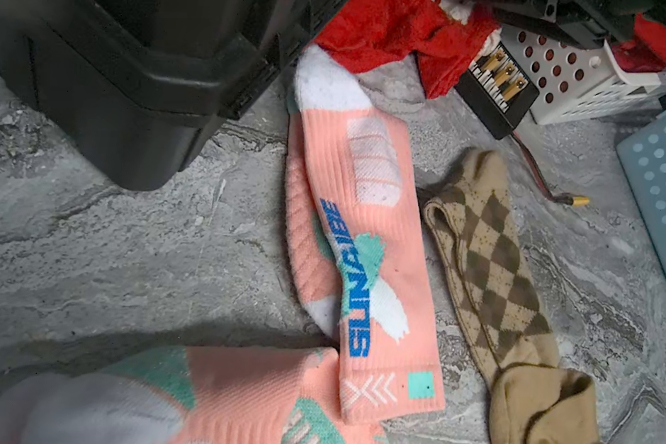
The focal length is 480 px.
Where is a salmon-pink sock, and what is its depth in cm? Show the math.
Pixel: (357, 151)
Endpoints: (343, 69), (396, 416)
Size in the image = √((396 − 343)² + (416 − 69)²) = 351 px
Physical size ≈ 20.0 cm
Distance = focal length × physical size ÷ size in the image = 480 × 20.0 ÷ 351 = 27.4 cm
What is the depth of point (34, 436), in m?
0.17
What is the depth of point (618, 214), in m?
0.47
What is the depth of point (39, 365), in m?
0.21
